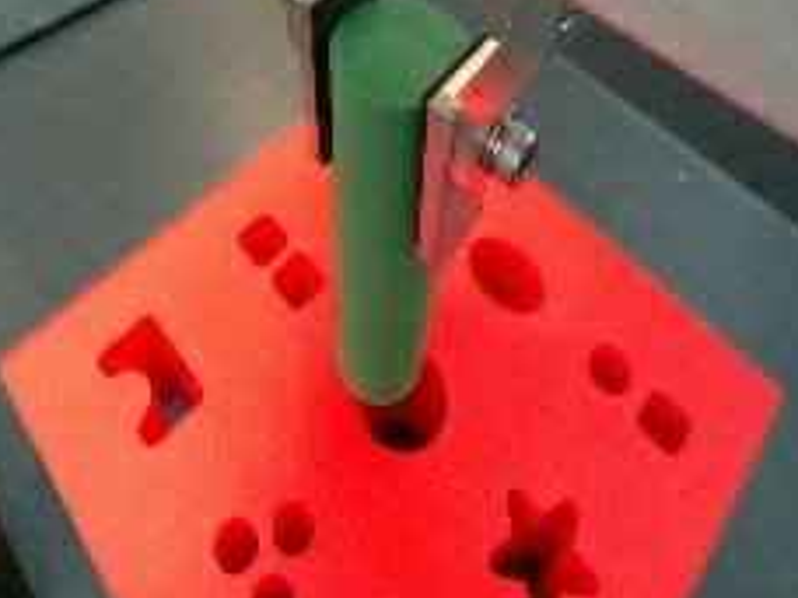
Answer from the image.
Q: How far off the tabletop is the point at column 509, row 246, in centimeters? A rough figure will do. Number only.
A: 5
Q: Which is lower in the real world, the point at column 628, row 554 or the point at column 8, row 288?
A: point at column 8, row 288
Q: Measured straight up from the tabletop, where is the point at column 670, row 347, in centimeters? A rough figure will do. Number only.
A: 5
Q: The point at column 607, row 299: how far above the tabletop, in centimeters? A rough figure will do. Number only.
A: 5
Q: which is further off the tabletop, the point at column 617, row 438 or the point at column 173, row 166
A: point at column 617, row 438
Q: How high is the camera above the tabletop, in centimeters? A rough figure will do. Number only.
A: 24
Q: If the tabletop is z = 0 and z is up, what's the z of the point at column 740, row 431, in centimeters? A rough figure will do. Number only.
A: 5
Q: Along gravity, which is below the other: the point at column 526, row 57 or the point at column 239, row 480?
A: point at column 239, row 480
